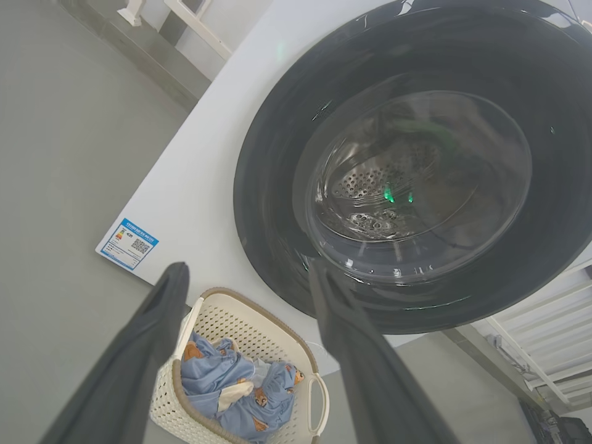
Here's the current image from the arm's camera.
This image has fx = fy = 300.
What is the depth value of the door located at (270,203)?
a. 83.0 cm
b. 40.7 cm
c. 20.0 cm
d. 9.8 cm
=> b
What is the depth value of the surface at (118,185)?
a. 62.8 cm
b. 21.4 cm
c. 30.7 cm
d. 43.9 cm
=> a
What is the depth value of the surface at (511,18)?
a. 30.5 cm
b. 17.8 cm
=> a
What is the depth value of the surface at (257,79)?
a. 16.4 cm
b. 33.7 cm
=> b
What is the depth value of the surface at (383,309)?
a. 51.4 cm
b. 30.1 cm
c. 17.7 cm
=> a
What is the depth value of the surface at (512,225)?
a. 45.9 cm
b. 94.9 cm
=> a
